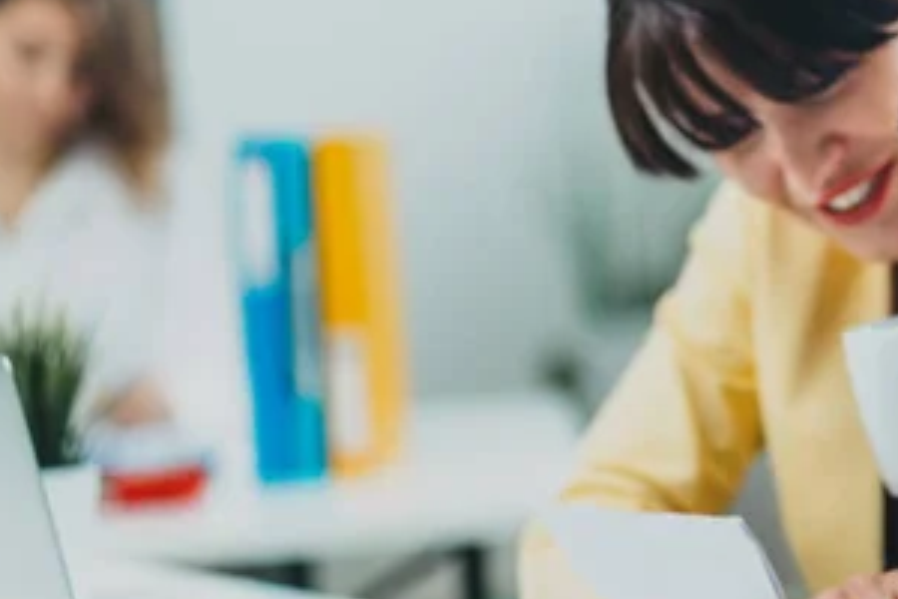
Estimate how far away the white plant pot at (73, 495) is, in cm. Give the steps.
Opposite edges: (69, 466), (69, 535)
True size ≈ 6.3 cm
Apparent size = 535 - 466 = 69 px
Focal length ≈ 2350 px
Distance = focal length × true size / apparent size = 2350 × 6.3 / 69 = 214.6 cm
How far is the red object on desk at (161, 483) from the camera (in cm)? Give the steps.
Opposite edges: (100, 491), (208, 482)
True size ≈ 13.2 cm
Apparent size = √((208 - 100)² + (491 - 482)²) = 108 px
Distance = focal length × true size / apparent size = 2350 × 13.2 / 108 = 287.2 cm
